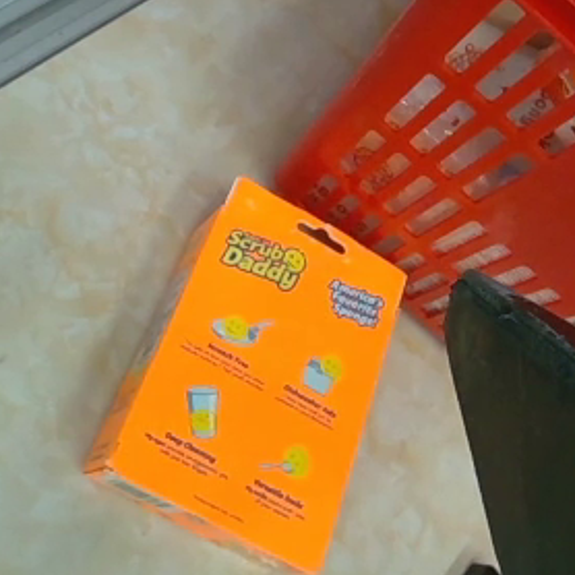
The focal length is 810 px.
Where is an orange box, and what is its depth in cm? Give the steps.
Pixel: (230, 433)
Edges: (154, 324), (363, 423)
Size in the image = sqrt((363 - 154)**2 + (423 - 324)**2) = 231 px
Physical size ~ 10.6 cm
Distance from the camera = focal length * physical size / size in the image = 810 * 10.6 / 231 = 37.2 cm
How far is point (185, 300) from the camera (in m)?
0.357
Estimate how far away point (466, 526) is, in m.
0.415
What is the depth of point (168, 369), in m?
0.343
